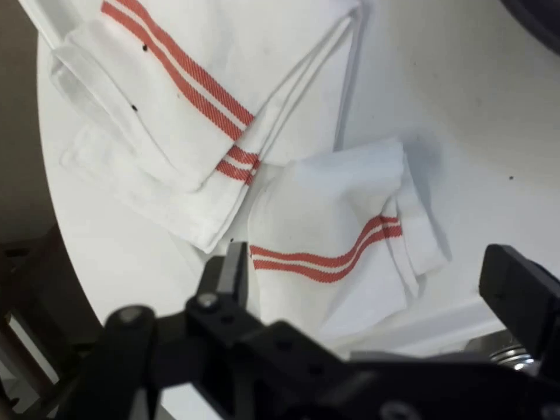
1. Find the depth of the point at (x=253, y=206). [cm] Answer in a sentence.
In camera coordinates, the point at (x=253, y=206) has a depth of 36.7 centimetres.
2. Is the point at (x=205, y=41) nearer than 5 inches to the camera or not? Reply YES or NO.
NO
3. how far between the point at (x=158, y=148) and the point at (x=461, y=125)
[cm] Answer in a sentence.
A straight line from the point at (x=158, y=148) to the point at (x=461, y=125) would be 23.3 centimetres long.
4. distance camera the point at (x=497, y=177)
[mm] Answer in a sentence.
Looking through the camera, the point at (x=497, y=177) is about 338 millimetres away.
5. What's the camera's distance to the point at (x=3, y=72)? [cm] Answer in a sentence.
Measured from the camera, the point at (x=3, y=72) is 114.0 centimetres away.
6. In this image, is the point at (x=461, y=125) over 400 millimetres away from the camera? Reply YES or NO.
NO
